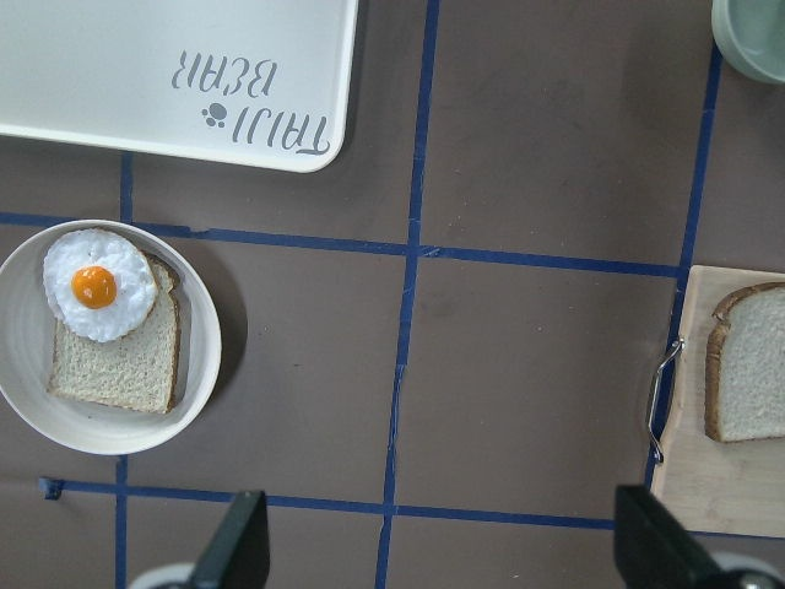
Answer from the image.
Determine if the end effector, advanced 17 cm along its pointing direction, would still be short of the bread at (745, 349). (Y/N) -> Y
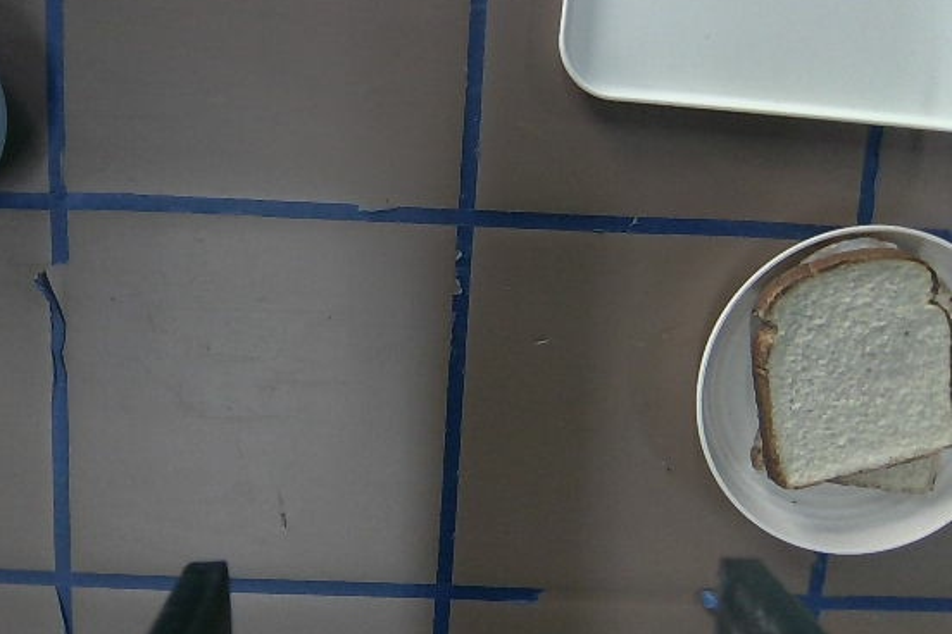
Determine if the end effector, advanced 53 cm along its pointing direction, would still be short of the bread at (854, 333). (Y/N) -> N
